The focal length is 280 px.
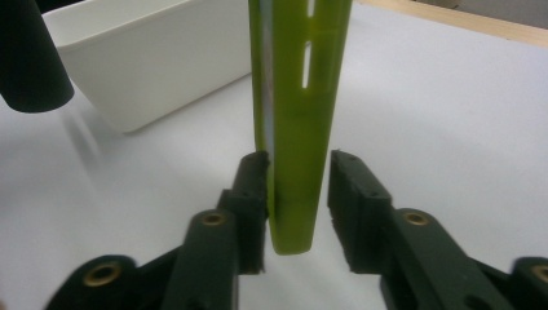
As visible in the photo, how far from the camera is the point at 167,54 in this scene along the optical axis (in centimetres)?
24.2

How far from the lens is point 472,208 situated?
0.180m

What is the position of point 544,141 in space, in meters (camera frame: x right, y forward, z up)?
(0.204, 0.209, 0.011)

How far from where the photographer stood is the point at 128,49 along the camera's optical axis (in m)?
0.221

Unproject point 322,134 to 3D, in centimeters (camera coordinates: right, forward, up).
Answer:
(1.4, 7.8, 0.6)

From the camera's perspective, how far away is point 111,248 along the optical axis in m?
0.191

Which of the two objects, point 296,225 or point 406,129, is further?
point 406,129

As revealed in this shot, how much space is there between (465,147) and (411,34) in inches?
7.50

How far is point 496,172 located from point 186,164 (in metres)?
0.233

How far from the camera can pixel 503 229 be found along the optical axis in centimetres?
16.9

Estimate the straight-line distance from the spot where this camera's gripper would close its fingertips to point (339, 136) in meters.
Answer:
0.136

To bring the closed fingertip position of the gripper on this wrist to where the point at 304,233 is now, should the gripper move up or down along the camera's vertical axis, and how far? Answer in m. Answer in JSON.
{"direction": "down", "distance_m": 0.018}

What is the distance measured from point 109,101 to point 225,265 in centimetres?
23.3

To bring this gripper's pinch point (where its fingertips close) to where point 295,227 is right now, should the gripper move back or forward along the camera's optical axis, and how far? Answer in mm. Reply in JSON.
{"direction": "back", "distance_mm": 18}

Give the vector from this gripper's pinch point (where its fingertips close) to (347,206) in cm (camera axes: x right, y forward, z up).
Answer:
(1.3, -2.9, -0.7)

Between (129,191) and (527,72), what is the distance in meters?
0.374

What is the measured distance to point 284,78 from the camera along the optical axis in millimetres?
70

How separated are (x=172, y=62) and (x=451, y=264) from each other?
253 mm

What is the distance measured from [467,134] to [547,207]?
70mm

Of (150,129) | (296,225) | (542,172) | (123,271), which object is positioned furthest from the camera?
(150,129)

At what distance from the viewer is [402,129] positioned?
9.23 inches

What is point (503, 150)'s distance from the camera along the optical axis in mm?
208

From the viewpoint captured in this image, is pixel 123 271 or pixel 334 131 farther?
pixel 334 131

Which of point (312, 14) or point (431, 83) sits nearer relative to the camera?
point (312, 14)

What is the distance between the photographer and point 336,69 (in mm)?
70

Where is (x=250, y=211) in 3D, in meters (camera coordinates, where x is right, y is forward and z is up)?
(-0.006, 0.074, -0.015)

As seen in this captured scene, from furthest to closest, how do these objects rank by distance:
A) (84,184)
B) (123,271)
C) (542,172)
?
(84,184) > (542,172) > (123,271)
